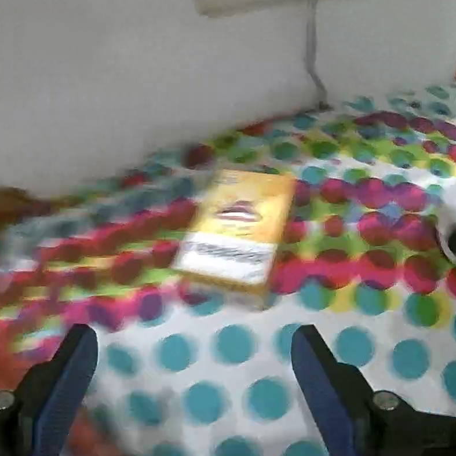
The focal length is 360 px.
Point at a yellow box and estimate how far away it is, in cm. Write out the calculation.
Pixel: (233, 232)
Endpoints: (195, 214), (282, 239)
Size in the image = √((282 - 195)² + (239 - 214)²) = 91 px
True size ≈ 5.7 cm
Distance = focal length · true size / size in the image = 360 · 5.7 / 91 = 22.5 cm
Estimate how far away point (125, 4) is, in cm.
22.3
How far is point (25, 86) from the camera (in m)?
0.25
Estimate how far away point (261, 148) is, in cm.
30.1
